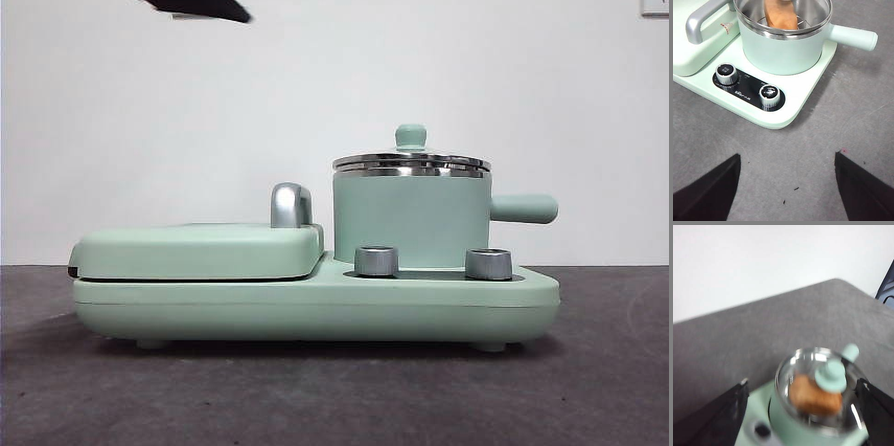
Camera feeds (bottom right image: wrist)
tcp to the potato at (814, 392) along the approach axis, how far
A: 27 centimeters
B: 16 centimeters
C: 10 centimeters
B: 16 centimeters
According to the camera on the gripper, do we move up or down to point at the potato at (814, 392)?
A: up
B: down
B: down
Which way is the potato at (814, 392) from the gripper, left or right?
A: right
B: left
A: right
